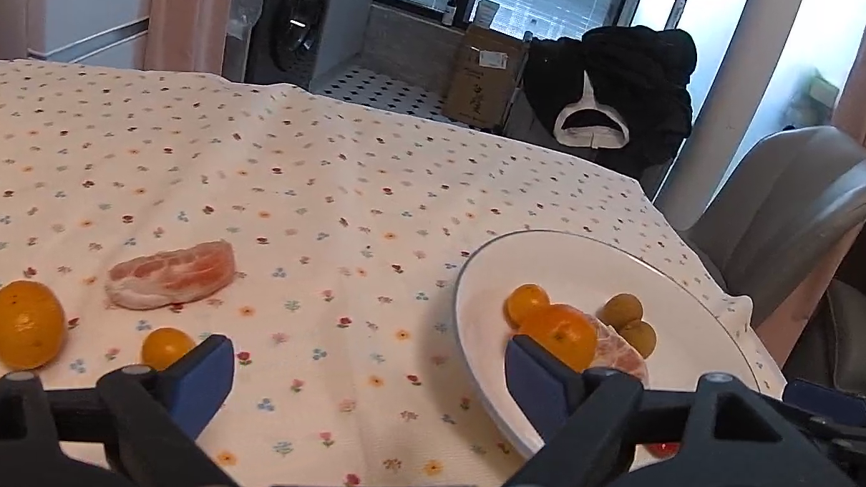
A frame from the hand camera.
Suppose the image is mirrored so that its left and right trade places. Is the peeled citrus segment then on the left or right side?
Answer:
right
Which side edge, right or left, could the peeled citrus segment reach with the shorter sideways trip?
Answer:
left
